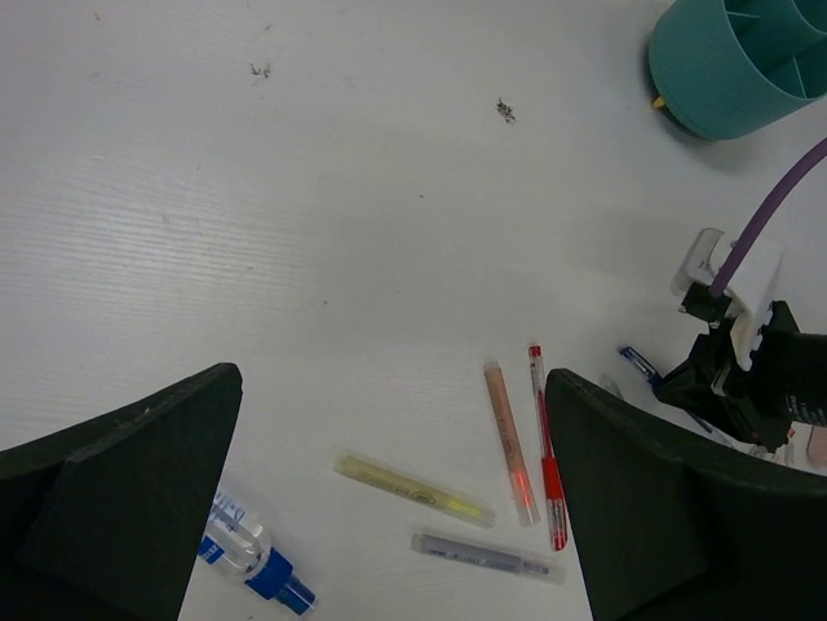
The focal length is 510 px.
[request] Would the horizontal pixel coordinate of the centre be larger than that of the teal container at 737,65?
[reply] no
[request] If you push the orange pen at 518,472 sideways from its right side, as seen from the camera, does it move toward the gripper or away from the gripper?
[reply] toward the gripper
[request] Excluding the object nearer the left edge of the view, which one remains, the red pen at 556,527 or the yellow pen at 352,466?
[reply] the red pen
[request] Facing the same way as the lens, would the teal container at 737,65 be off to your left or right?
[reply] right
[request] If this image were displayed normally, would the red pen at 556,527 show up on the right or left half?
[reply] right
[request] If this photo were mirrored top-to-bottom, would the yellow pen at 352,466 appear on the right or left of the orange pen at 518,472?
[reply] left
